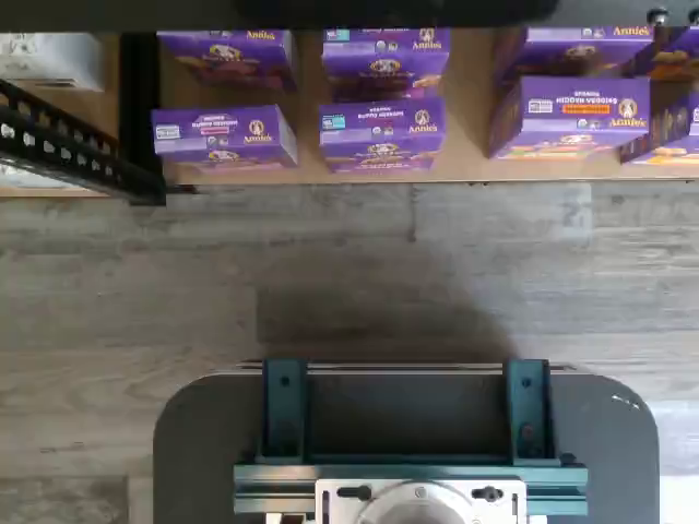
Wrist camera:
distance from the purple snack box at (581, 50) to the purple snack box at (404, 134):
21 centimeters
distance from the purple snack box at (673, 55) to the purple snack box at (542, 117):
21 centimeters
